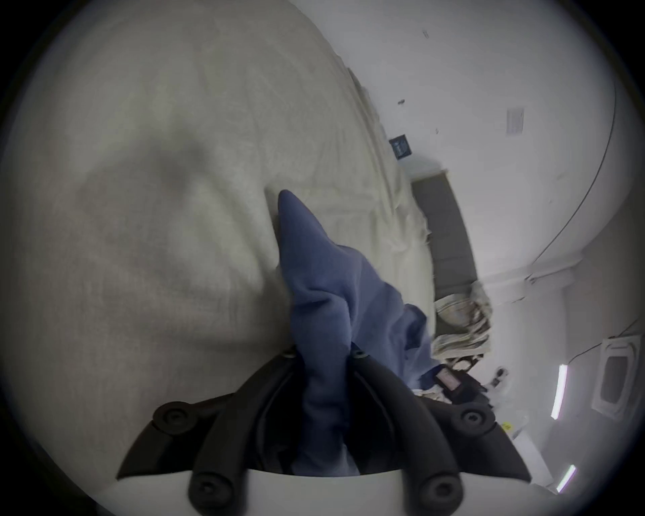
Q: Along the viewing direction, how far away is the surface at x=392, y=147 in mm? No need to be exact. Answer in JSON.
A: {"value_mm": 1055}
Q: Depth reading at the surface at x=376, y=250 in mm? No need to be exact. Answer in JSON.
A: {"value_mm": 239}
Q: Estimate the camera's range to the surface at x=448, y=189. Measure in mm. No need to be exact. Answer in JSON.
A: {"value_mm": 1051}
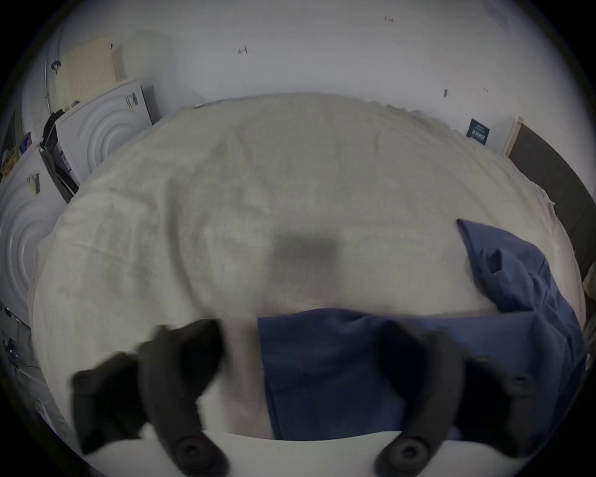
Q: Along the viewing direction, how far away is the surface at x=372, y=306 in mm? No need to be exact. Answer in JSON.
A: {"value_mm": 99}
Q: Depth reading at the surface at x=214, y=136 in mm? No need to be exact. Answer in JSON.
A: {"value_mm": 259}
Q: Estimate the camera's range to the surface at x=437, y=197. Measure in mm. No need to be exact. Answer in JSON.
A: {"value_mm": 162}
